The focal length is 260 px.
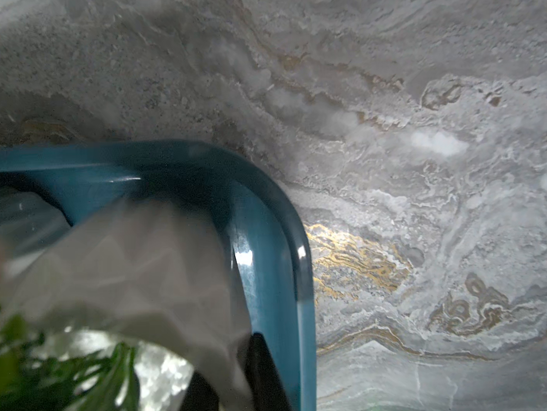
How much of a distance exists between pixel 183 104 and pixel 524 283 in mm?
258

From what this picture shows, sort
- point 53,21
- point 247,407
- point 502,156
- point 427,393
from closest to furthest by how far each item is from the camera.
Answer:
point 247,407, point 53,21, point 502,156, point 427,393

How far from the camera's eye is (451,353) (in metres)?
0.222

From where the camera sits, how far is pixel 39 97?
0.140 metres

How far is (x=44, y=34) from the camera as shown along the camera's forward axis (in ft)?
0.430

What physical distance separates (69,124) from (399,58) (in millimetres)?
200

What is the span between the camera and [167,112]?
0.150 m

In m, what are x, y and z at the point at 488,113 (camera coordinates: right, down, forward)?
(0.124, -0.050, 0.171)

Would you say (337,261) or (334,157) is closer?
(334,157)

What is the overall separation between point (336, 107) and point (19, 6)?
0.189m

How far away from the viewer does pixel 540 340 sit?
0.225 m

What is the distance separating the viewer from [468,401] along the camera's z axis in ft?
0.781

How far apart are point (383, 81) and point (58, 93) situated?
0.193m

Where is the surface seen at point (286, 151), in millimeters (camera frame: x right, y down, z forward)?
(7, -32, 165)

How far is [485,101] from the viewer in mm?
169

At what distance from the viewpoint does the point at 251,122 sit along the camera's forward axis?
0.158m
